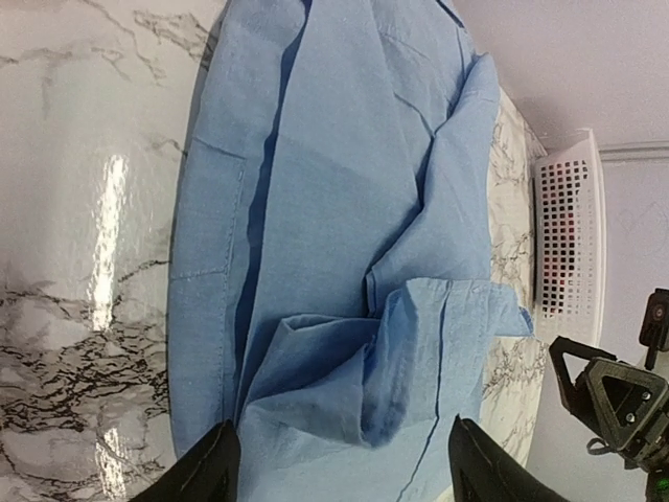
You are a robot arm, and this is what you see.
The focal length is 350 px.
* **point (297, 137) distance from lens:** 14.2 cm
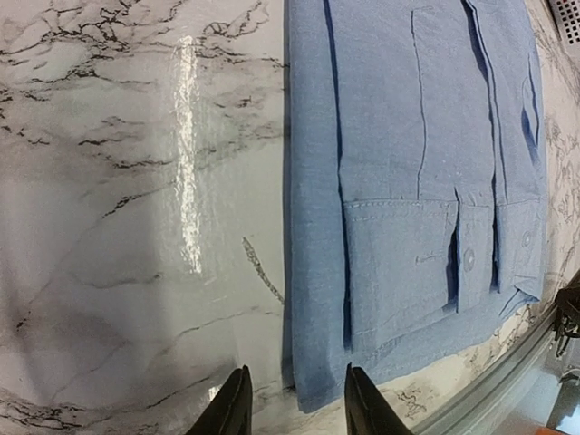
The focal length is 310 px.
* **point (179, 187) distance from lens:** 8.8 cm
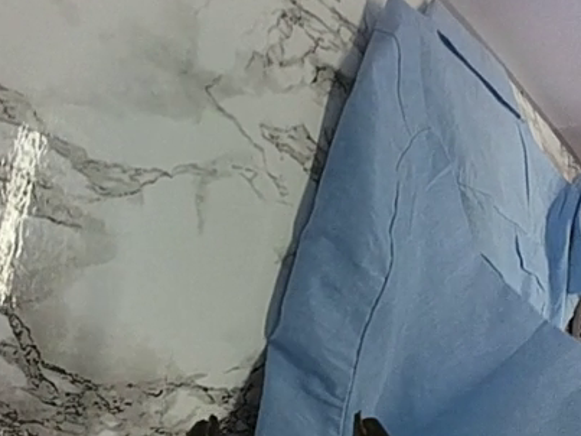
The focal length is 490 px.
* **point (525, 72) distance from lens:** 45.5 cm
